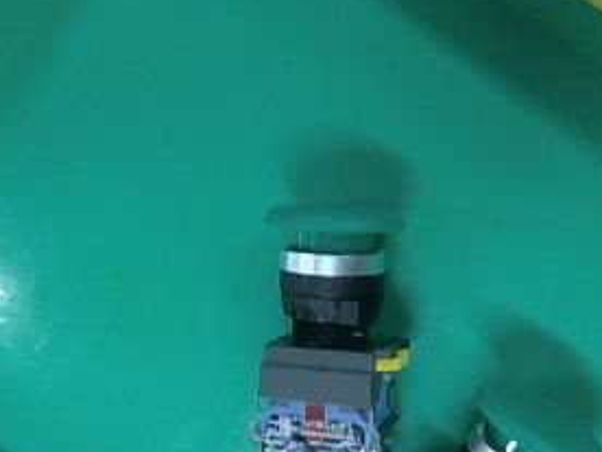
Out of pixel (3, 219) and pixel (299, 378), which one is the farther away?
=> Pixel (3, 219) is more distant.
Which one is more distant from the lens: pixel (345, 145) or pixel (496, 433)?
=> Pixel (345, 145), it's more distant.
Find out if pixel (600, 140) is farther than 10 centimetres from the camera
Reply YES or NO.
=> YES
